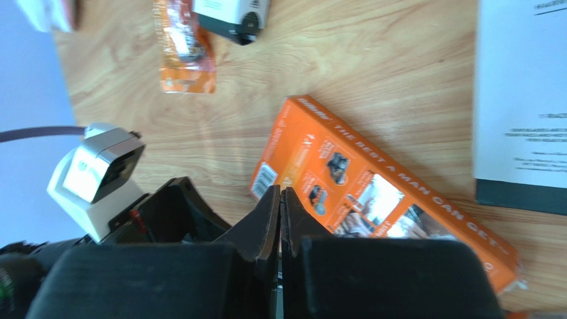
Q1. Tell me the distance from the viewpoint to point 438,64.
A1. ~17 cm

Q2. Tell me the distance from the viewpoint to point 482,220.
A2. ~17 cm

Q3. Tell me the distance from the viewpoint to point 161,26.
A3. ~28 cm

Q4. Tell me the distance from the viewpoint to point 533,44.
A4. ~11 cm

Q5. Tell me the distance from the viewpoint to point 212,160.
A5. ~34 cm

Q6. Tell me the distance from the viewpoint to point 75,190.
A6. ~19 cm

